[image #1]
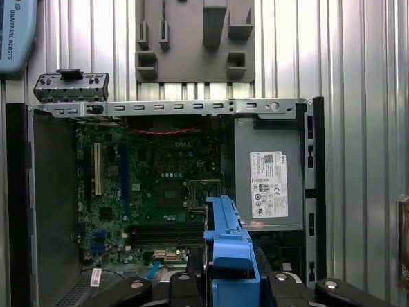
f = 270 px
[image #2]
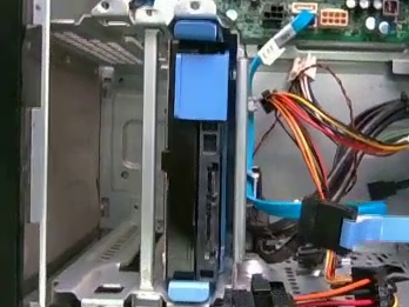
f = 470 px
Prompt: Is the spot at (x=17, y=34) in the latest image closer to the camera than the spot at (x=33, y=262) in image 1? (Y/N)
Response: Y

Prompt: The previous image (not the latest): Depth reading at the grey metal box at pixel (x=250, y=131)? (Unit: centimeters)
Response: 32.3 cm

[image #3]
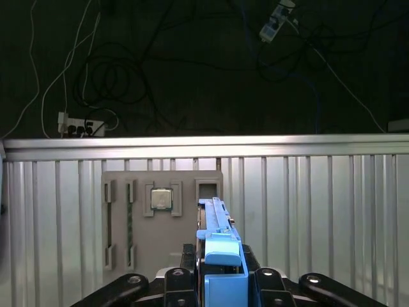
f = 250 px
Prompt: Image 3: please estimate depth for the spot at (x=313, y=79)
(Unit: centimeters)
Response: 128.9 cm

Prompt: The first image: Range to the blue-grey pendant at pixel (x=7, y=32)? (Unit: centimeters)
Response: 44.6 cm

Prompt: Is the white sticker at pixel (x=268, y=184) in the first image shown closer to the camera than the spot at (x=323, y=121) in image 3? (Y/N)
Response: Y

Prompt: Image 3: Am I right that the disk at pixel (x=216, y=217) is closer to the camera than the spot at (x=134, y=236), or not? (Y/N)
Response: Y

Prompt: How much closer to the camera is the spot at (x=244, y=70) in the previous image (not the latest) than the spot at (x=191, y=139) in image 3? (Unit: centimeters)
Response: 24.2 cm

